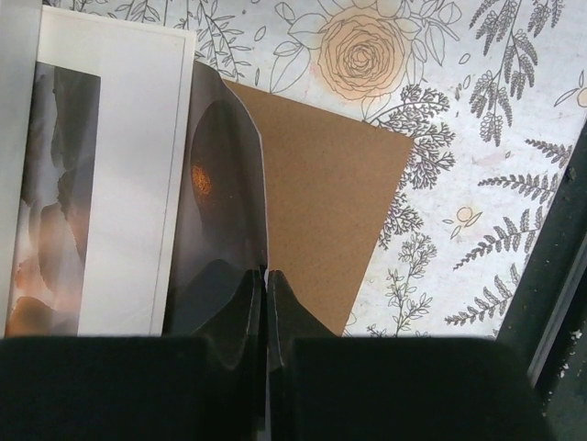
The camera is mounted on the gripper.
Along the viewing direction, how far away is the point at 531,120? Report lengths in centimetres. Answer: 18.8 centimetres
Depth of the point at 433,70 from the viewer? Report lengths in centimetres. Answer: 18.4 centimetres
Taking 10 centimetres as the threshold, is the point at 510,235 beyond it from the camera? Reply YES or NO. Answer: YES
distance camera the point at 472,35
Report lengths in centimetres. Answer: 18.1 centimetres
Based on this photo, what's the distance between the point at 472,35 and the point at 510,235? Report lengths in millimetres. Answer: 96 millimetres
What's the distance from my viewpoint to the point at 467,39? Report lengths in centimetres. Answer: 18.1 centimetres
